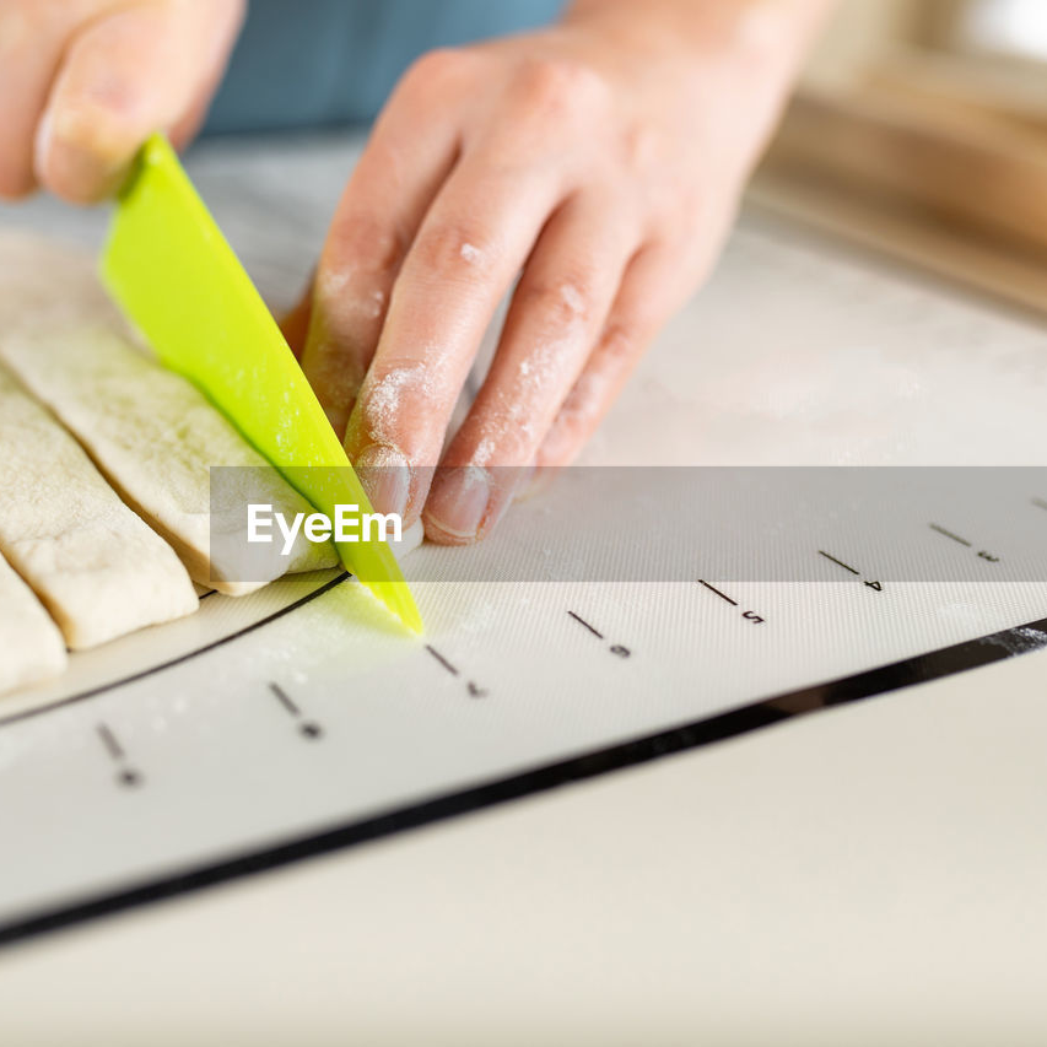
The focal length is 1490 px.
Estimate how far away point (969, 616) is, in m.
0.258
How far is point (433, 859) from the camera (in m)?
0.205
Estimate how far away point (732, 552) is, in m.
0.274
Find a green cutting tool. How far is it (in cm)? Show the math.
Pixel: (233, 347)
Edges: (125, 188), (417, 631)
Apparent size = sqrt((417 - 125)^2 + (631 - 188)^2) = 531 px
Real size: about 10.0 cm
Distance = focal length * real size / apparent size = 1490 * 10.0 / 531 = 28.1 cm
